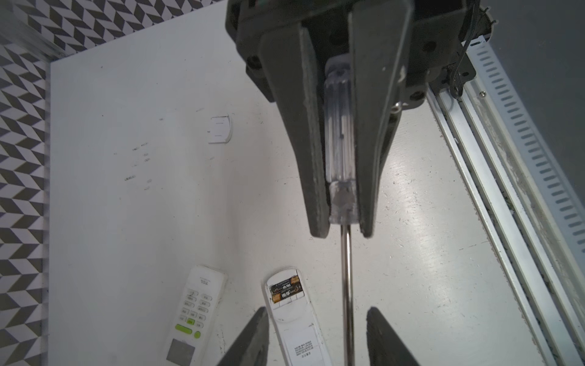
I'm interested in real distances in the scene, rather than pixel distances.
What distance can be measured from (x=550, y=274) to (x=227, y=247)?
1.523 ft

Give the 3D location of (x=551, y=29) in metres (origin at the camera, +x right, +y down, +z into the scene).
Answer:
(0.399, -0.267, 0.344)

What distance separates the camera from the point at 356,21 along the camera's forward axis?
68mm

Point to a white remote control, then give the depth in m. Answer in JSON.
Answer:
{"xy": [296, 332], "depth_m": 0.294}

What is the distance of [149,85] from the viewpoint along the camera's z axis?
1.338 feet

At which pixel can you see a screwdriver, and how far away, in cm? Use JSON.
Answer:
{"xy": [340, 142], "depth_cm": 8.2}

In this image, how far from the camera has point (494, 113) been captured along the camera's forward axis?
0.326 meters

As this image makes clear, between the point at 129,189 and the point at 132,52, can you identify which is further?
the point at 132,52

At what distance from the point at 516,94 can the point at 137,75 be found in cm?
68.9

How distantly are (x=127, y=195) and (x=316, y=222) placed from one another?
43.6 centimetres

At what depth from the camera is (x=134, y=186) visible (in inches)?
14.54

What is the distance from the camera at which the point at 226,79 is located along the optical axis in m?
0.392

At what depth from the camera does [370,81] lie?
70 millimetres

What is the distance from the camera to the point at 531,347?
264 millimetres

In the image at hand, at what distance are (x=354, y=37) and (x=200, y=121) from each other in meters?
0.391

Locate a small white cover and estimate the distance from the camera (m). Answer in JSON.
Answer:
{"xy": [218, 130], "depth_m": 0.372}

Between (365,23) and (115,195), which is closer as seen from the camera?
(365,23)

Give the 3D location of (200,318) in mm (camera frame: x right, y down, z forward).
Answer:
(-166, 166, 301)

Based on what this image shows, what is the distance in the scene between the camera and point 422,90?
10.5cm

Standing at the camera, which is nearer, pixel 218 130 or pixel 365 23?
pixel 365 23
